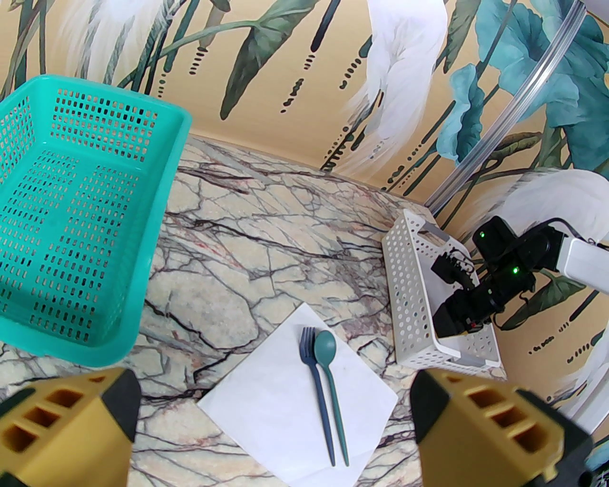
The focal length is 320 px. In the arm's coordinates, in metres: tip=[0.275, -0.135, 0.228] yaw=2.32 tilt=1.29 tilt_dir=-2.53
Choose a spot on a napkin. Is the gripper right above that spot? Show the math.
Napkin: pixel (263, 404)
Going straight down, the gripper lands at: (163, 439)
Gap right in the picture ≈ 0.100 m
Gap up in the picture ≈ 0.050 m
Picture right, in the arm's axes = (cos(yaw), sin(yaw)) = (cos(2.32), sin(2.32)) = (-0.681, 0.732)
Picture up, in the arm's axes = (-sin(yaw), cos(yaw)) = (-0.732, -0.681)
Move = gap right · picture right + gap up · picture up = 0.100 · (-0.681, 0.732) + 0.050 · (-0.732, -0.681) = (-0.105, 0.039) m
Target = tip + move = (0.275, -0.135) + (-0.105, 0.039) = (0.170, -0.096) m
Length of the move = √((-0.105)² + 0.039²) = 0.112 m
Lined up (within 0.02 m)? 0.112 ≥ 0.02, so no
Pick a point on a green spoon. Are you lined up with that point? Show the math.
Green spoon: pixel (324, 347)
Going straight down, the gripper lands at: (163, 439)
Gap right in the picture ≈ 0.172 m
Gap up in the picture ≈ 0.123 m
Picture right, in the arm's axes = (cos(yaw), sin(yaw)) = (cos(2.32), sin(2.32)) = (-0.681, 0.732)
Picture up, in the arm's axes = (-sin(yaw), cos(yaw)) = (-0.732, -0.681)
Move = gap right · picture right + gap up · picture up = 0.172 · (-0.681, 0.732) + 0.123 · (-0.732, -0.681) = (-0.207, 0.042) m
Target = tip + move = (0.275, -0.135) + (-0.207, 0.042) = (0.068, -0.093) m
Length of the move = √((-0.207)² + 0.042²) = 0.211 m
Lined up (within 0.02 m)? 0.211 ≥ 0.02, so no
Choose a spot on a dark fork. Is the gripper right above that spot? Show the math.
Dark fork: pixel (307, 338)
Going straight down, the gripper lands at: (163, 439)
Gap right in the picture ≈ 0.158 m
Gap up in the picture ≈ 0.139 m
Picture right, in the arm's axes = (cos(yaw), sin(yaw)) = (cos(2.32), sin(2.32)) = (-0.681, 0.732)
Picture up, in the arm's axes = (-sin(yaw), cos(yaw)) = (-0.732, -0.681)
Move = gap right · picture right + gap up · picture up = 0.158 · (-0.681, 0.732) + 0.139 · (-0.732, -0.681) = (-0.209, 0.021) m
Target = tip + move = (0.275, -0.135) + (-0.209, 0.021) = (0.066, -0.114) m
Length of the move = √((-0.209)² + 0.021²) = 0.210 m
Lined up (within 0.02 m)? 0.210 ≥ 0.02, so no
